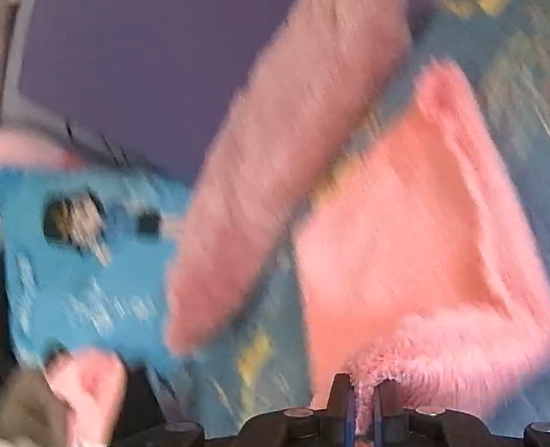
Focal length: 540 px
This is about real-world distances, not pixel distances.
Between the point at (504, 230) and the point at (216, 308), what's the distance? 36.7 cm
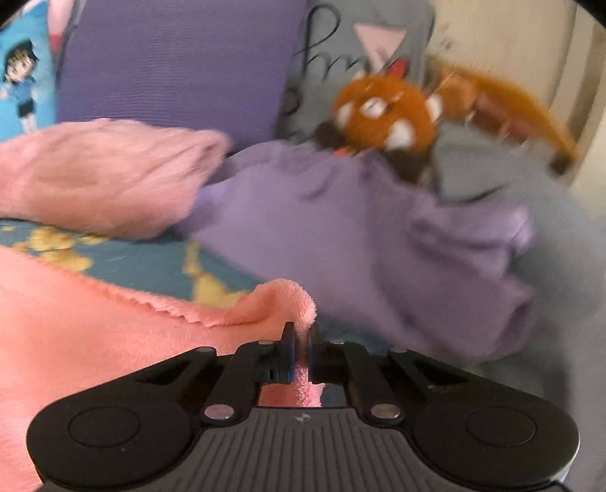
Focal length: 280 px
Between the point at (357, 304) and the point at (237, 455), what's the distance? 19.6 cm
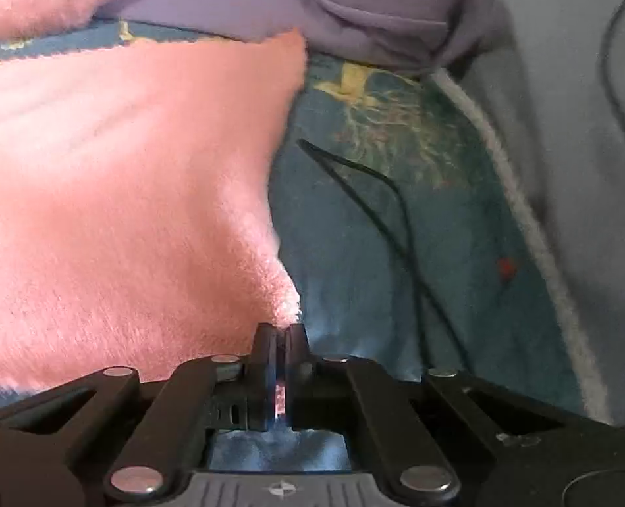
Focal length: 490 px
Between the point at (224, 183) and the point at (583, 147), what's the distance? 19.7 cm
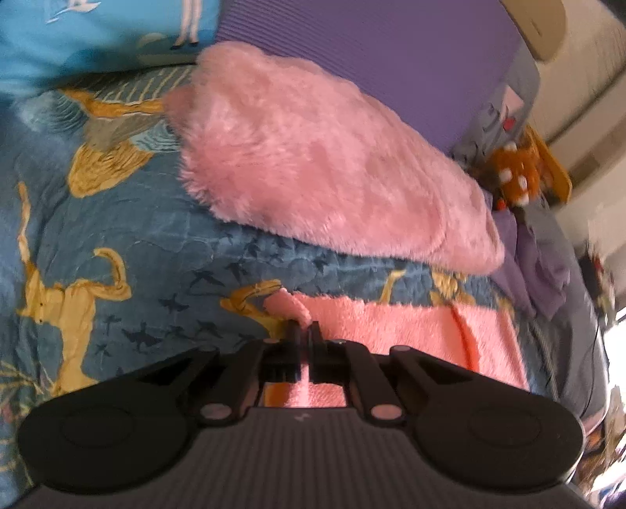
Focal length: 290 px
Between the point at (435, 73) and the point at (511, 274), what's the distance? 39.1 cm
